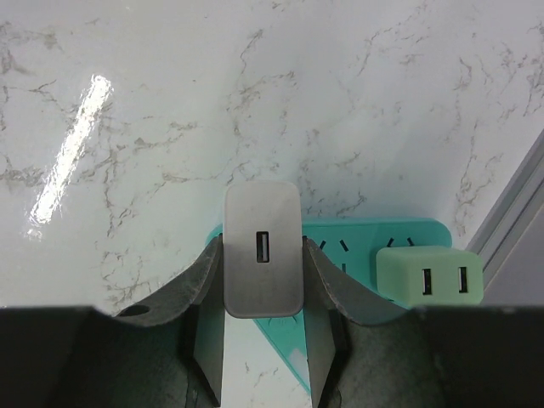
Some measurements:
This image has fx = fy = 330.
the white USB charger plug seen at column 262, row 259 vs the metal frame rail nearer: The white USB charger plug
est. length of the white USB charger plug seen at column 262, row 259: 2 inches
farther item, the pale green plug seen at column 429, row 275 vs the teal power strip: The teal power strip
